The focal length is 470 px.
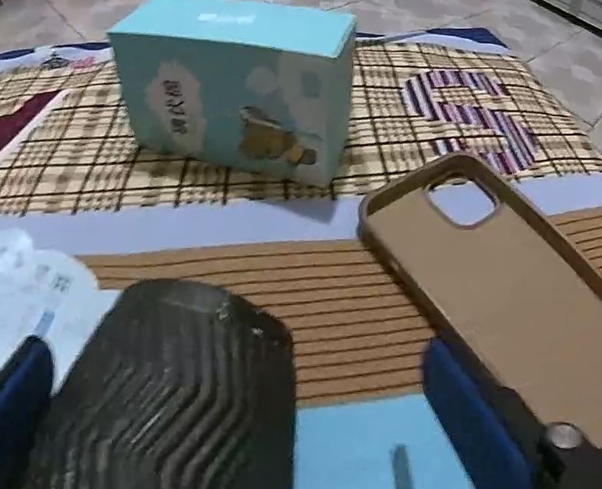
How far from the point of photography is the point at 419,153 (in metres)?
0.24

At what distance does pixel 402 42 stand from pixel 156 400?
31.3 cm

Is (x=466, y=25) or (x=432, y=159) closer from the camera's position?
(x=432, y=159)

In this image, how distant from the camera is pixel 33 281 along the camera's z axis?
14.8 cm

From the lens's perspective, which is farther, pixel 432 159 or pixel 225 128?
pixel 432 159

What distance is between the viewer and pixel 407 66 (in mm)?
293

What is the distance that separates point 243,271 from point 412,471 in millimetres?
101

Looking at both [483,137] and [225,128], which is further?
[483,137]

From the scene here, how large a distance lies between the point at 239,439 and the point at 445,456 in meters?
0.09

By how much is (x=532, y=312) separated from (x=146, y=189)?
0.18 meters

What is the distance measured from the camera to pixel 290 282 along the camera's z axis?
0.19 meters

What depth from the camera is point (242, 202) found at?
0.697 feet

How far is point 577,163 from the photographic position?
0.24 metres

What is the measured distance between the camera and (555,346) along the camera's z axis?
6.47 inches

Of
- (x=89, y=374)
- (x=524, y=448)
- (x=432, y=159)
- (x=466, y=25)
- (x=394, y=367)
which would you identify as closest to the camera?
(x=524, y=448)

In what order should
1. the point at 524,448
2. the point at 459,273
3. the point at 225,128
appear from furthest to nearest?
the point at 225,128, the point at 459,273, the point at 524,448

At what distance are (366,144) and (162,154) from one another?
0.11 metres

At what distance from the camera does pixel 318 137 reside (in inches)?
7.85

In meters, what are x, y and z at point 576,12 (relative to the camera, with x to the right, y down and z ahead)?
(1.186, -0.909, 1.540)

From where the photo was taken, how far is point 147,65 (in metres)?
0.20

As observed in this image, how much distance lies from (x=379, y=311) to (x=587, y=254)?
0.363 feet

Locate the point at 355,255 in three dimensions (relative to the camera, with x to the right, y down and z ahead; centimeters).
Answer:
(2.3, 0.5, 19.7)

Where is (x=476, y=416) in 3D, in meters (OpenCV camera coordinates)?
(0.034, 0.033, 0.082)
